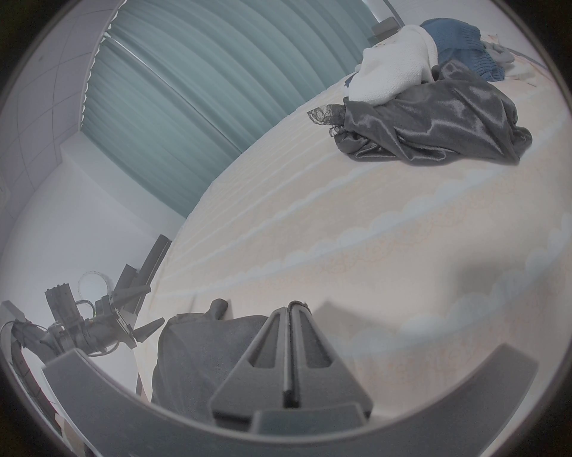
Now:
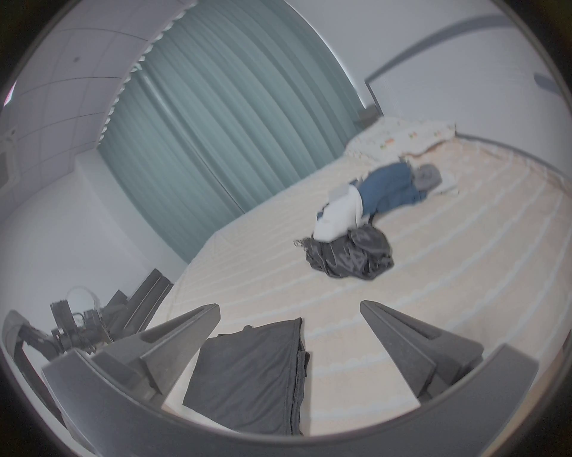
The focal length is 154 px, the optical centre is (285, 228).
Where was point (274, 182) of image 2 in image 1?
[277, 113]
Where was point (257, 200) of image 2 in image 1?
[257, 137]
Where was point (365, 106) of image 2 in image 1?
[381, 20]
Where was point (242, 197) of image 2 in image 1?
[241, 138]
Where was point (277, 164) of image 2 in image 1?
[279, 92]
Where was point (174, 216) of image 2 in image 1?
[170, 175]
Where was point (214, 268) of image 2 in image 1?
[204, 214]
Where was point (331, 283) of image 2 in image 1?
[422, 178]
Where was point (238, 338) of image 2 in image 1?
[201, 324]
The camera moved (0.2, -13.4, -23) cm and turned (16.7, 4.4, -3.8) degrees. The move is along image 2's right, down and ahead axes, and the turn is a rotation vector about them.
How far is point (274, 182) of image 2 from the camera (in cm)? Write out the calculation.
In image 1: (277, 113)
Lens distortion: too large to triangulate
Depth by eye ≈ 162.8 cm
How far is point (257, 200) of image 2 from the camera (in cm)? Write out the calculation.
In image 1: (257, 137)
Lens distortion: too large to triangulate
Depth by eye ≈ 175.4 cm
